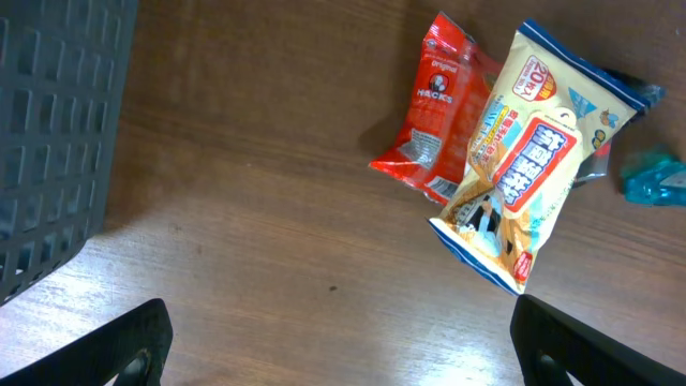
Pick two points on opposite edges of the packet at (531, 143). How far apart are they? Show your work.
Actual size: about 21.0 cm
Opposite edges: (456, 255), (587, 62)
Apparent size = sqrt((587 - 456)^2 + (255 - 62)^2) = 233 px
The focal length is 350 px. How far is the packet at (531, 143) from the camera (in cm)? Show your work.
Depth = focal length * actual size / apparent size = 350 * 21.0 / 233 = 31.5 cm
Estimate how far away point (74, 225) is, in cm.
31.1
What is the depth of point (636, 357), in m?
0.065
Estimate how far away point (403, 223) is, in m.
0.383
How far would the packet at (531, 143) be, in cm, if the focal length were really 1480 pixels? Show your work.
Depth = focal length * actual size / apparent size = 1480 * 21.0 / 233 = 133.4 cm
